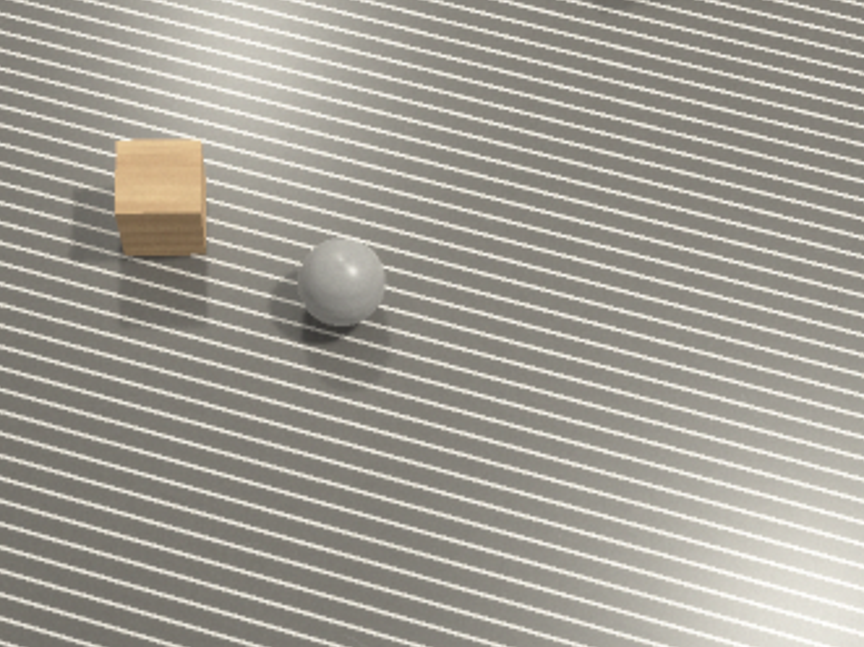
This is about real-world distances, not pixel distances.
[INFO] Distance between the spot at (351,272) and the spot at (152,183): 8.4 centimetres
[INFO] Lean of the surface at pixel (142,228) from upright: 0 degrees
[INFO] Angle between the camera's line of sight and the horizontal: 65 degrees
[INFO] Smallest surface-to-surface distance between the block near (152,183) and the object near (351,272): 4.0 centimetres
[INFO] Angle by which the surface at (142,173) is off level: 0 degrees
